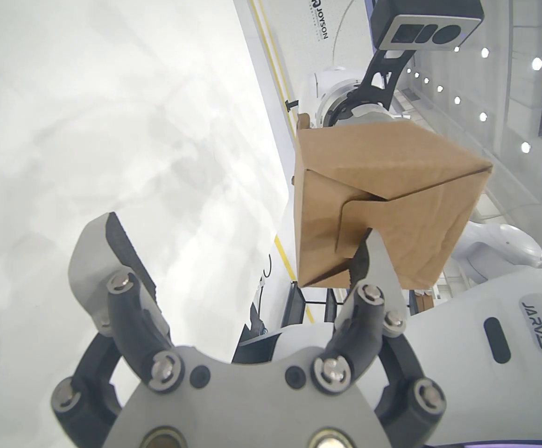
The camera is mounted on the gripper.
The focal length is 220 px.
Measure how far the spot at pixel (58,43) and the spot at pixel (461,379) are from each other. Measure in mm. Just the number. 634
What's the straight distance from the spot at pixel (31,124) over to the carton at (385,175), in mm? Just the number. 259
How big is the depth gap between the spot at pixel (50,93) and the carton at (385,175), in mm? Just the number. 63
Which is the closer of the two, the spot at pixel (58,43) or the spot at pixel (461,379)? spot at pixel (58,43)
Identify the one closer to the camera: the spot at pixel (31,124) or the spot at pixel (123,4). spot at pixel (31,124)
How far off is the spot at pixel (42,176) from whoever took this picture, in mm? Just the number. 160
